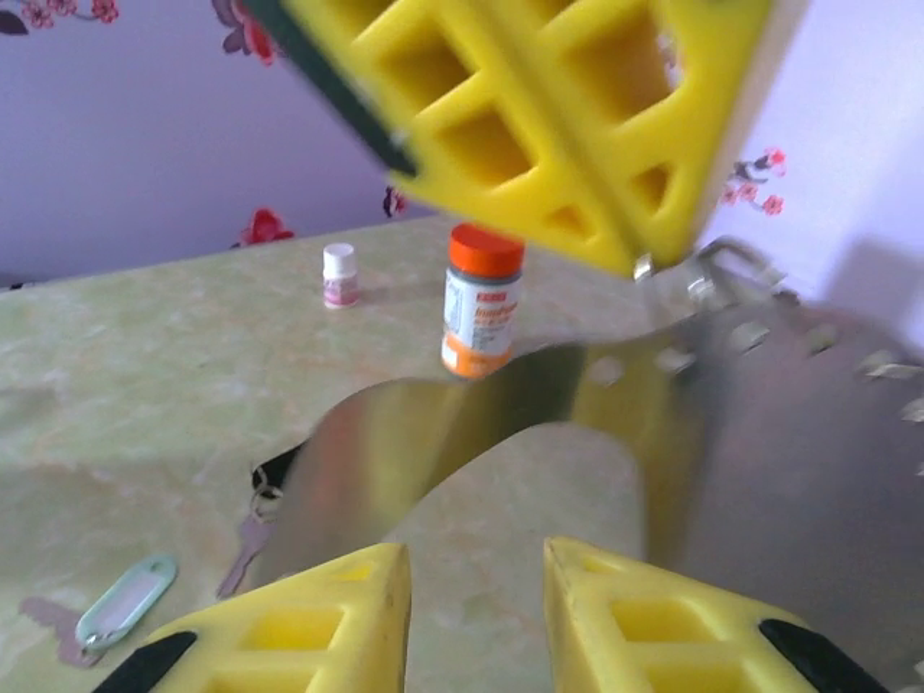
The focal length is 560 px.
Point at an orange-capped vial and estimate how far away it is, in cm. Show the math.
Pixel: (485, 260)
Opposite edges: (445, 298), (516, 305)
Size in pixels = sqrt((516 - 445)^2 + (305 - 298)^2) = 71 px
Actual size ≈ 4.9 cm
Depth = focal length * actual size / size in pixels = 560 * 4.9 / 71 = 38.6 cm
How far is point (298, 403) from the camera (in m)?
0.39
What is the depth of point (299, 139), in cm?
64.8
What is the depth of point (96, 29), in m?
0.50
